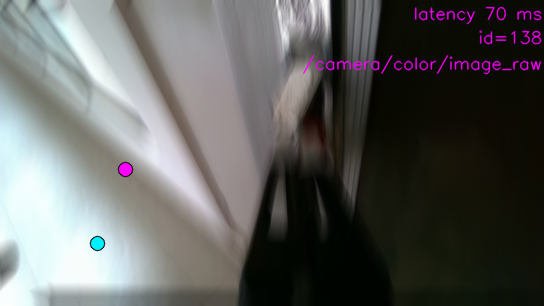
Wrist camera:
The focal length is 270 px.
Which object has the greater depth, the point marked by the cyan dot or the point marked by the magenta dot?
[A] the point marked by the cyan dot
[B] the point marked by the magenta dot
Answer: [B]
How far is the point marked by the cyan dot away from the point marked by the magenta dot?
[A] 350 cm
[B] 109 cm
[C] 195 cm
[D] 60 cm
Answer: [D]
